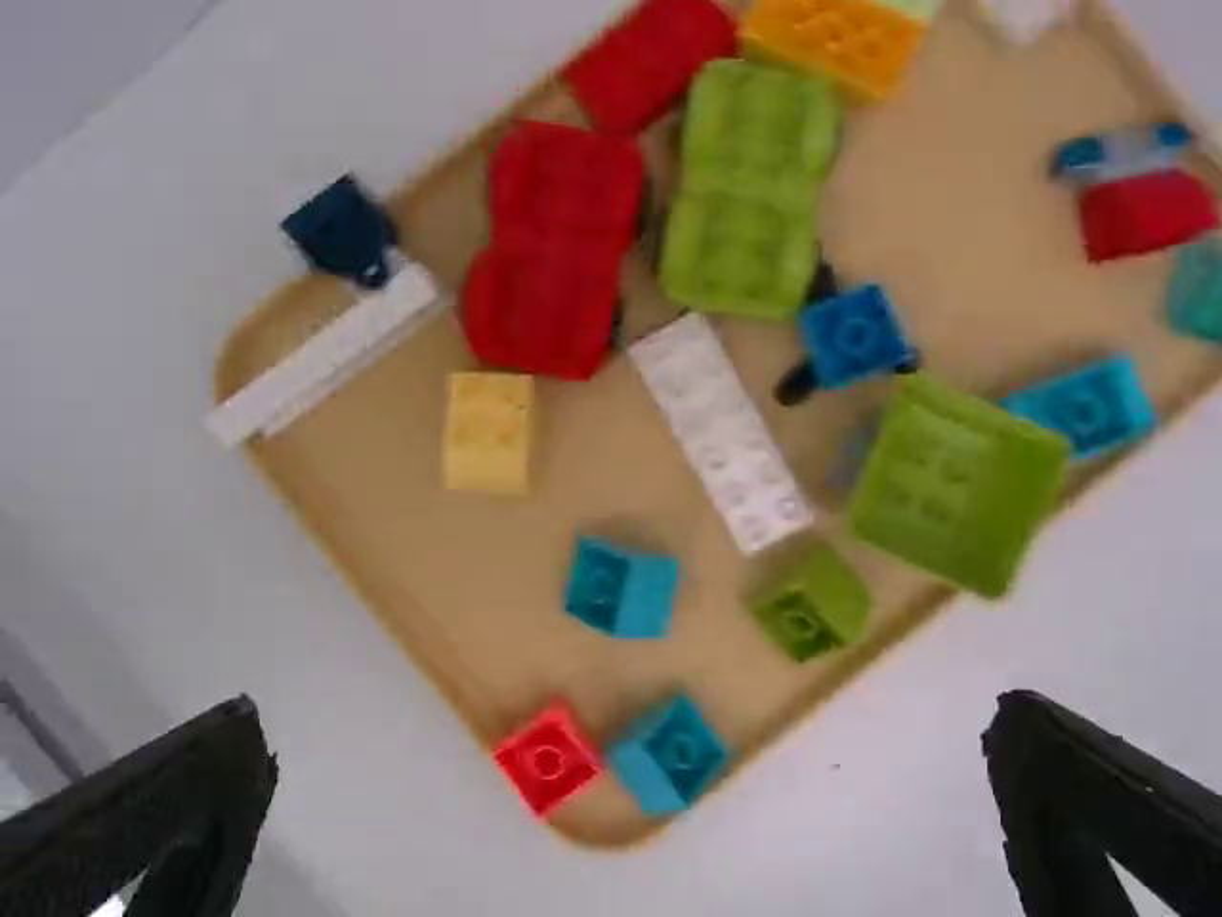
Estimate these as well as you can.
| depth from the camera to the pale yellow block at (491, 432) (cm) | 28.8 |
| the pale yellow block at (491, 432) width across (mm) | 36 |
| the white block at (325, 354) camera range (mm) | 266 |
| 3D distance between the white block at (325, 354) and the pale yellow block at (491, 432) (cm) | 6.6 |
